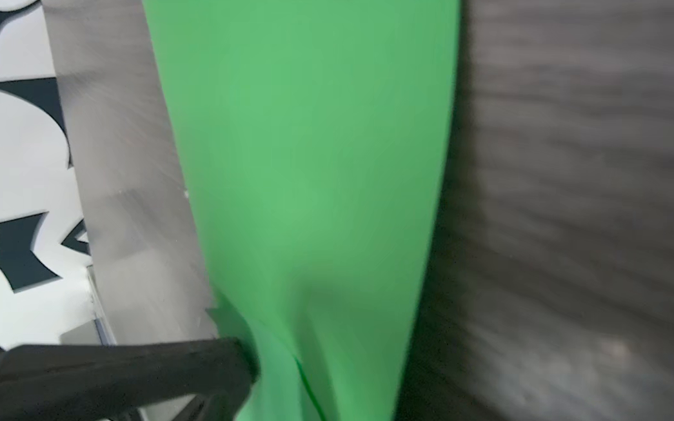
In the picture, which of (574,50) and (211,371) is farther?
(211,371)

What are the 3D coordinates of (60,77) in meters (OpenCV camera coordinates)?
(-0.286, -0.129, 0.407)

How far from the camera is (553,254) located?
0.055 metres

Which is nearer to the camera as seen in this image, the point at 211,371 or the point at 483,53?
the point at 483,53

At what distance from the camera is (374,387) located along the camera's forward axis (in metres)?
0.088

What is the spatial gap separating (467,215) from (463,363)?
0.074 ft

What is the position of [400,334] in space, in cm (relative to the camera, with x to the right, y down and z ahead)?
(1.0, 2.0, 7.9)

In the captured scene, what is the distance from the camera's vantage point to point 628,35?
0.043 m

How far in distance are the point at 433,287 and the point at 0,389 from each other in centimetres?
11.9

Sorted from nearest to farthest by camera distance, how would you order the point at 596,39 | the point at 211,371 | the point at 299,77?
the point at 596,39 < the point at 299,77 < the point at 211,371

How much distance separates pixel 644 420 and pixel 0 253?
0.672 m

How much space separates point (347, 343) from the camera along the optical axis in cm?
9.1

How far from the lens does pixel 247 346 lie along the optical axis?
138 millimetres

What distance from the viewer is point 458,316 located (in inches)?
2.75

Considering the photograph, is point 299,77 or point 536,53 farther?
point 299,77

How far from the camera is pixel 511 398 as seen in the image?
6.6 cm

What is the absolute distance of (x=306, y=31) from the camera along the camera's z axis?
0.243 feet

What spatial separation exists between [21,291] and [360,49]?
66.8cm

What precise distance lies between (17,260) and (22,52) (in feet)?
0.843

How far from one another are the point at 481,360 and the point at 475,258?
0.048ft

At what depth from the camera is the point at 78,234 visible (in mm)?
576

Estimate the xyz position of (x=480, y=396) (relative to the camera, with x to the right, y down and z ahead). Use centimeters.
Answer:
(2.1, 2.5, 7.0)

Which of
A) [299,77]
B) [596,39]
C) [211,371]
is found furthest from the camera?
[211,371]
